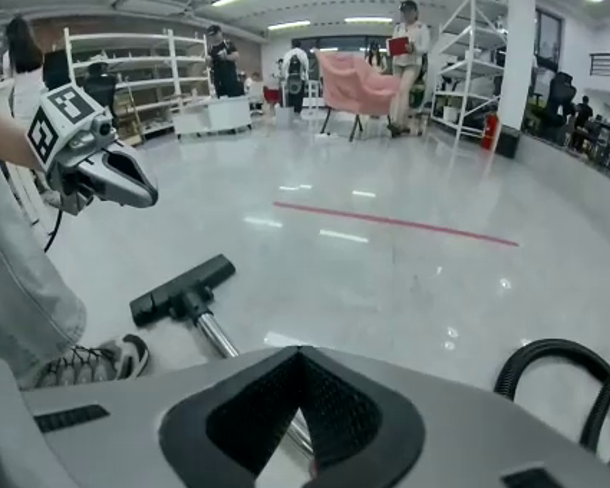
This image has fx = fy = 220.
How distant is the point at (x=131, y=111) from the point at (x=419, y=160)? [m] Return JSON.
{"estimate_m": 4.17}
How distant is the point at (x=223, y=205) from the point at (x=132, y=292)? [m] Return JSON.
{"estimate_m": 0.48}
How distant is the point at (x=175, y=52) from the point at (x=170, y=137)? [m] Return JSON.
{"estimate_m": 2.25}
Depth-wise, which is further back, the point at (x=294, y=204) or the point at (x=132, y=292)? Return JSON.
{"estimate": "point at (x=294, y=204)"}
